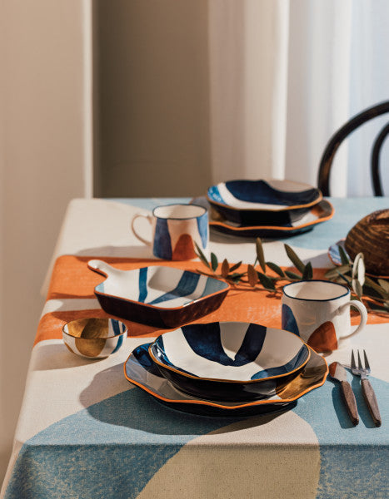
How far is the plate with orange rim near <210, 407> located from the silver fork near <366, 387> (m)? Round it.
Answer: 0.2
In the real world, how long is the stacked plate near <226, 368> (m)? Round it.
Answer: 0.3
